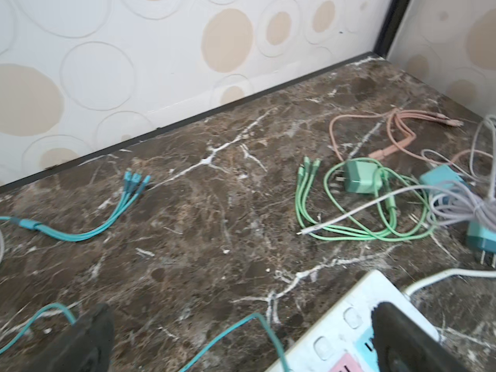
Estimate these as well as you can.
What move in the plane normal to the approach direction makes the tool tip face the shorter power strip at (333, 360) head-on (centimeters)? right by 8.5, then down by 16.7
What's the depth of the shorter power strip at (333, 360) in this frame (centimeters)? Number only. 24.0
